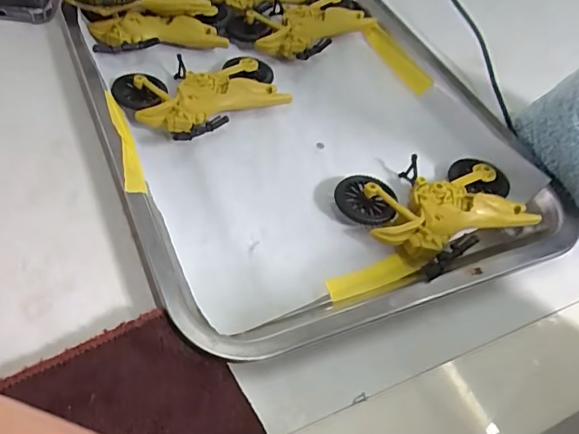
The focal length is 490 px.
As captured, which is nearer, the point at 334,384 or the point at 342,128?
the point at 334,384

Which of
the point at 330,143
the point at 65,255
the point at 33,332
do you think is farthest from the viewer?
the point at 330,143

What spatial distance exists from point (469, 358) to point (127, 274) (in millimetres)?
193

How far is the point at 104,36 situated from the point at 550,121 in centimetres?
31.0

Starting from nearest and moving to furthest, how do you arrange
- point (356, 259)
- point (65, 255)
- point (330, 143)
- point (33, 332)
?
point (33, 332) → point (65, 255) → point (356, 259) → point (330, 143)

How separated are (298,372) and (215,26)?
0.889 feet

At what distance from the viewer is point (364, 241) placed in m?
0.31

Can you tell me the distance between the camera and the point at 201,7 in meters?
0.37

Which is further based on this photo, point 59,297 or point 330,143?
point 330,143

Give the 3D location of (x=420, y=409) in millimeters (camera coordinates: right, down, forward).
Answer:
(65, 98, 256)

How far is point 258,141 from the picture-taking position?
1.131 ft

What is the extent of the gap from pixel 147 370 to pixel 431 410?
0.14 metres

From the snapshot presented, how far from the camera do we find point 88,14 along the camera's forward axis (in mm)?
354

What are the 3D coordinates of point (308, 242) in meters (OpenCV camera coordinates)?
(0.010, 0.016, 0.303)

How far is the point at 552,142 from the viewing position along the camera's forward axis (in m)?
0.33

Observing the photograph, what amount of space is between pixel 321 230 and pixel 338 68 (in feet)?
0.52

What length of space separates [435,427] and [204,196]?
18.2cm

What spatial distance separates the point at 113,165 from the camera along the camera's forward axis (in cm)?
28.9

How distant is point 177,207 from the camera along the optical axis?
0.30 meters

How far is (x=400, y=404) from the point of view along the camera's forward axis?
0.837ft

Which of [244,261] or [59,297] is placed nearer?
[59,297]

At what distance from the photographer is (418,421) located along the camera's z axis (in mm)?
252

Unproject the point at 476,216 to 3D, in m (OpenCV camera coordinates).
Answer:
(0.111, 0.000, 0.316)
